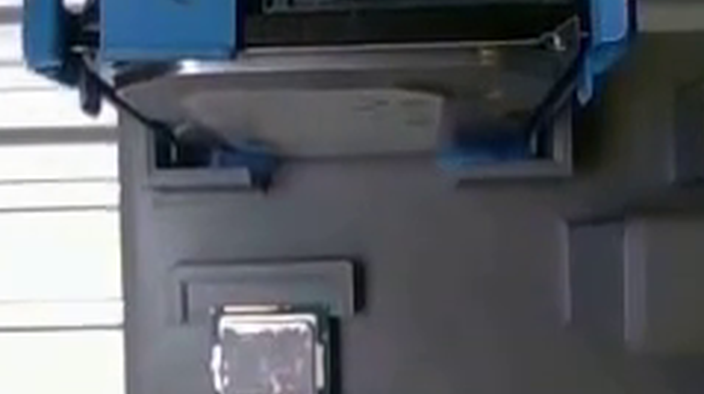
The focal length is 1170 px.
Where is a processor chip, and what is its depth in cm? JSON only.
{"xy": [266, 351], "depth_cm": 36.0}
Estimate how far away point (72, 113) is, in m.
0.38
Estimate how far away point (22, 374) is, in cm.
38.0
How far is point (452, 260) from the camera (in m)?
0.37
